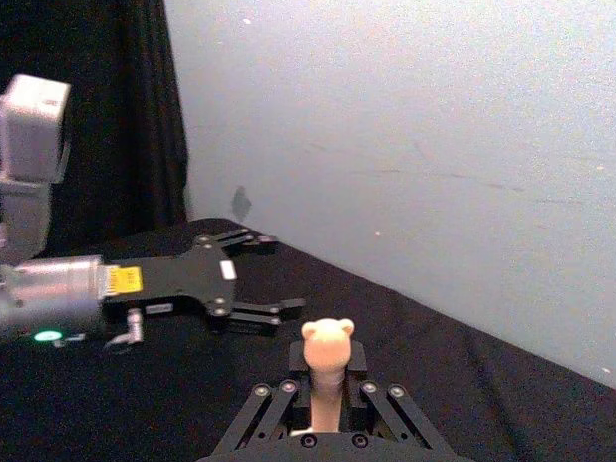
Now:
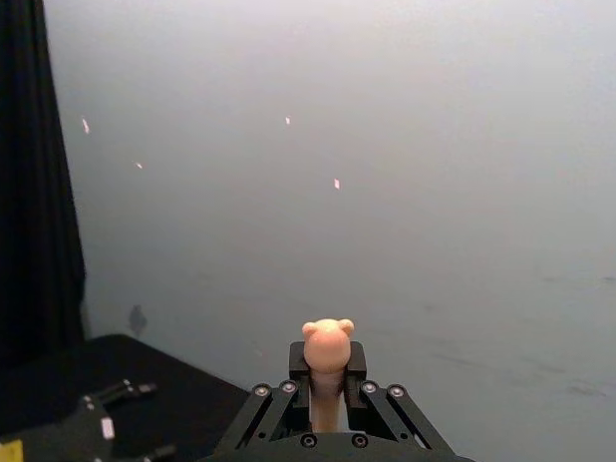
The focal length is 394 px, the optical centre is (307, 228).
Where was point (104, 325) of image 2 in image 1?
[206, 210]
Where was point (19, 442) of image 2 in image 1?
[137, 268]
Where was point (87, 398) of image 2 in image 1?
[204, 239]
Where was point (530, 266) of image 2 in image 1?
out of view
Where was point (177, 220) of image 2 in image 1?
[290, 81]
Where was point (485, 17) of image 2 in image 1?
out of view
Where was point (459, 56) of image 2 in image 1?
out of view
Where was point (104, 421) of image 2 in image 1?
[223, 264]
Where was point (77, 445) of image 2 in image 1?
[196, 281]
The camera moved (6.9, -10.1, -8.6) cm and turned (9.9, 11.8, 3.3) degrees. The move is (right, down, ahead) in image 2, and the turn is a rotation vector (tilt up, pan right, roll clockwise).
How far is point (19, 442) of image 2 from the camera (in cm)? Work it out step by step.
Same point in image 1: (137, 268)
Lens distortion: small
Corrected for the turn = (137, 268) rotated by (-9.9, -11.8, -3.3) degrees = (26, 363)
Shift in y = 363 - 442 = -79 px
Pixels from centre = 363 - 228 = 135 px
Depth = (focal length * move down - pixels from centre * move ahead) / shift = (394 * (-10.1) - 135 * (-8.6)) / (-79) = (-3979.4 - (-1161)) / (-79) = -2818.4 / (-79) = 35.7 cm
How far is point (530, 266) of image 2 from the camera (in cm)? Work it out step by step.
Same point in image 1: out of view, so can't triangulate
Estimated depth: about 40.5 cm
